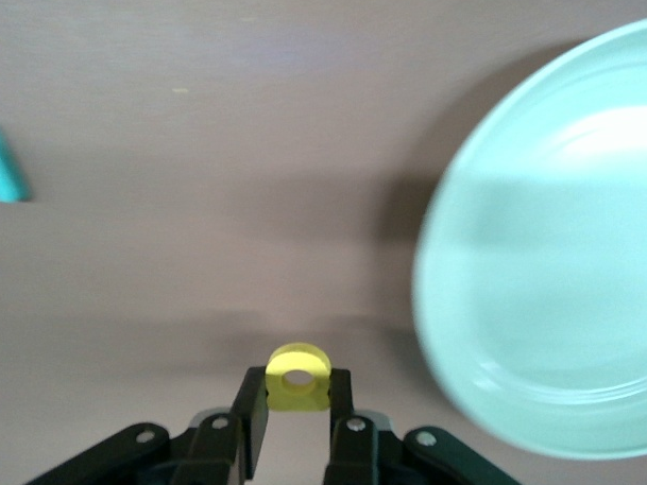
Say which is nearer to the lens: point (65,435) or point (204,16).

Comparing point (65,435) and point (204,16), the smaller distance from the camera belongs to point (204,16).

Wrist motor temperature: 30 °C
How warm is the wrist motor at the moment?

The wrist motor is at 30 °C.

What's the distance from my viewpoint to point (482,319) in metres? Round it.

From where the picture was taken, point (482,319) is about 0.20 meters away.

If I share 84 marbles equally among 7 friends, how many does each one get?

Each friend gets 12 marbles.

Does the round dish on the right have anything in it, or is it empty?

It looks empty

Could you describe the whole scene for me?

A black two-fingered gripper holds a small yellow piece with a round hole above a plain, greyish surface. A pale turquoise dish sits on the right, partly out of view, and a bit of a teal object shows at the left edge. Soft shadows fall across the surface.

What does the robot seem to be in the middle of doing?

It seems to be moving a small yellow object it has gripped, perhaps to put it in the dish.

